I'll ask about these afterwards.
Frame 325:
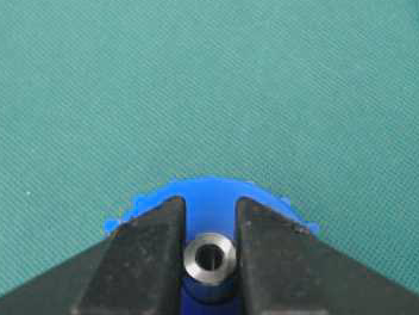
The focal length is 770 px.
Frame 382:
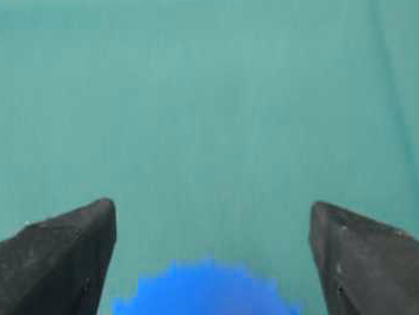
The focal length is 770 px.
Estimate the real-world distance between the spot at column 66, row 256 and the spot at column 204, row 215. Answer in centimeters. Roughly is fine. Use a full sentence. The spot at column 204, row 215 lies at a distance from the spot at column 66, row 256 of about 14 cm.
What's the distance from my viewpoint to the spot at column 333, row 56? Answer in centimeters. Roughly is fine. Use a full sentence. The z-distance from the camera to the spot at column 333, row 56 is 30 cm.
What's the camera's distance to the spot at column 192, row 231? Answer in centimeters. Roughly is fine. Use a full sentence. Looking through the camera, the spot at column 192, row 231 is about 26 cm away.
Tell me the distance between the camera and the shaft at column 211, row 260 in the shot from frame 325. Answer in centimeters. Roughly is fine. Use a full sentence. The camera is separated from the shaft at column 211, row 260 in the shot from frame 325 by 16 cm.
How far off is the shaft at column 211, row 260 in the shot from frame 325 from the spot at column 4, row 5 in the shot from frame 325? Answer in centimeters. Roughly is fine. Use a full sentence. The Euclidean distance from the spot at column 4, row 5 in the shot from frame 325 to the shaft at column 211, row 260 in the shot from frame 325 measures 14 cm.
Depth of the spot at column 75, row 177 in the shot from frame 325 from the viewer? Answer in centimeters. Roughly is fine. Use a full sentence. The spot at column 75, row 177 in the shot from frame 325 lies at roughly 23 cm from the camera.
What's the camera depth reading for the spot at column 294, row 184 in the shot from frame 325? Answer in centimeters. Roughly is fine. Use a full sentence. The distance between the lens and the spot at column 294, row 184 in the shot from frame 325 is 23 cm.
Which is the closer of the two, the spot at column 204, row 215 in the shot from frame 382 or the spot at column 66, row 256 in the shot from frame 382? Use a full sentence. For the spot at column 204, row 215 in the shot from frame 382 versus the spot at column 66, row 256 in the shot from frame 382, closer to the camera is the spot at column 66, row 256 in the shot from frame 382.
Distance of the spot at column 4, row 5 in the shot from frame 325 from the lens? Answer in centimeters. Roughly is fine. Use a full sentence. Seen from the camera, the spot at column 4, row 5 in the shot from frame 325 lies at a depth of 26 cm.
